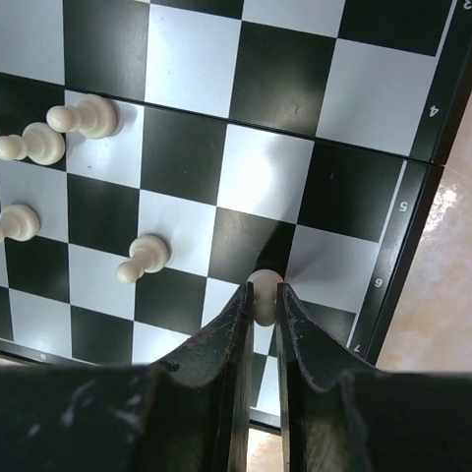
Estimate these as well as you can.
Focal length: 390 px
Since the white pawn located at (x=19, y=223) won't move, the board located at (x=281, y=142) must go to the left in the image to meet it.
Looking at the image, the white pawn is positioned relative to the board located at (x=281, y=142) in this vertical direction: down.
